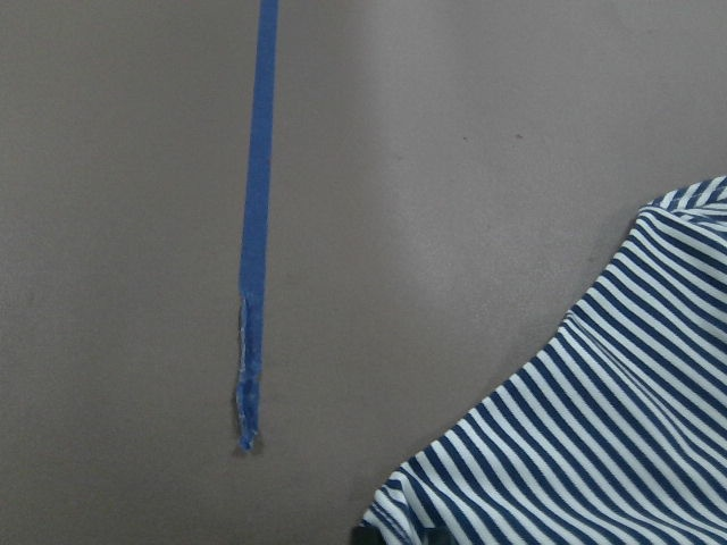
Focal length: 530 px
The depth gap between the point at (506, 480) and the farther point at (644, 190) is 6.9 cm.
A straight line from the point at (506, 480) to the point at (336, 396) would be 6.2 cm long.
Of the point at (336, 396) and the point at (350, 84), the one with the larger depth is the point at (350, 84).
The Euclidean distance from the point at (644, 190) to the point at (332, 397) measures 17.0 cm.
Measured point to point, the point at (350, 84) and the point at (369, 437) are 17.4 cm apart.
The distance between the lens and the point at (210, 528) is 16.1 cm.
